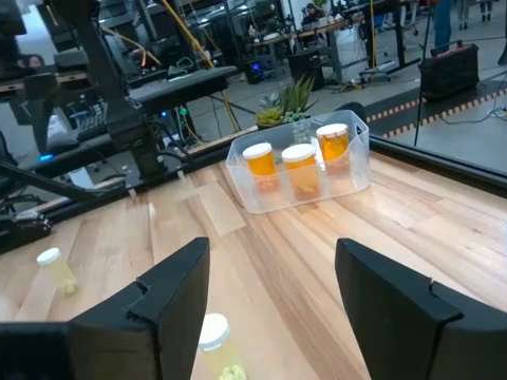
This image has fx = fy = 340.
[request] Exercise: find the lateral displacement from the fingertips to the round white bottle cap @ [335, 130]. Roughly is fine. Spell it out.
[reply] right five inches
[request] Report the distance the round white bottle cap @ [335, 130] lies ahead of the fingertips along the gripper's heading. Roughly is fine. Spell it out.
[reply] sixteen inches
